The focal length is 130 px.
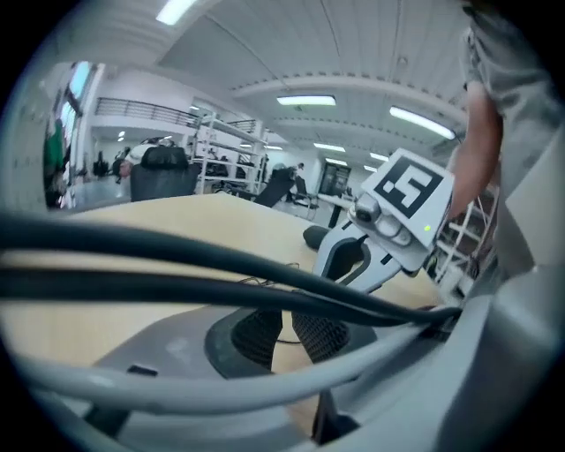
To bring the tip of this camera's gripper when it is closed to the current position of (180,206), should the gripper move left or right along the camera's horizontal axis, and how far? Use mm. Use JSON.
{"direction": "left", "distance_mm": 389}

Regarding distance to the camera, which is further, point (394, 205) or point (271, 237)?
point (271, 237)

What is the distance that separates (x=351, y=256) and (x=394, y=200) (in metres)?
0.094

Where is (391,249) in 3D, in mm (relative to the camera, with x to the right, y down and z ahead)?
(110, 25, 114)

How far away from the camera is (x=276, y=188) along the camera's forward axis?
5.027ft

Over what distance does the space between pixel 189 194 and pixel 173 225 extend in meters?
0.747

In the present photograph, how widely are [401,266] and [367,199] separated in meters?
0.076

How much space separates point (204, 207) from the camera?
0.462m

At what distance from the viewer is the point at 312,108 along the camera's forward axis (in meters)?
2.672

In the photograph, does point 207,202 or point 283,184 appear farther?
point 283,184

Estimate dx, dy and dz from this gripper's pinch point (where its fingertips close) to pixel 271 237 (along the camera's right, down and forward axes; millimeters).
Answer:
(-43, -21, 249)

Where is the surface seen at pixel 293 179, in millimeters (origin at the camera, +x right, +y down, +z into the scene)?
(102, -510, 1440)

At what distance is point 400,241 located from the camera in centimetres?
10.6

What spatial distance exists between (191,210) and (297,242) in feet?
1.215

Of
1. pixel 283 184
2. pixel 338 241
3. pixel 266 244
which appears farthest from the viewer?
pixel 283 184

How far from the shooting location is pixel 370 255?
0.424ft

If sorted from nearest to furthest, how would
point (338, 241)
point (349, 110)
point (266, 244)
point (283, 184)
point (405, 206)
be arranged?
point (405, 206)
point (338, 241)
point (266, 244)
point (283, 184)
point (349, 110)

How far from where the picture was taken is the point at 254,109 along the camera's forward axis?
3.158 meters

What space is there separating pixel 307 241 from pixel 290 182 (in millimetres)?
1214

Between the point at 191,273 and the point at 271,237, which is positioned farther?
the point at 271,237

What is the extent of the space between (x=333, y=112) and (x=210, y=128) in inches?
113.01

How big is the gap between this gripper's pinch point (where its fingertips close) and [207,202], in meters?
0.548

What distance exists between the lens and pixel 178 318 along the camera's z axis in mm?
112

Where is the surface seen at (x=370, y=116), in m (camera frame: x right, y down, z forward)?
(1.990, -2.516, 2.256)

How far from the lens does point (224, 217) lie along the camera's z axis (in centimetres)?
41.4

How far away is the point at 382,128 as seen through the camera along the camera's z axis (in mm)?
2495
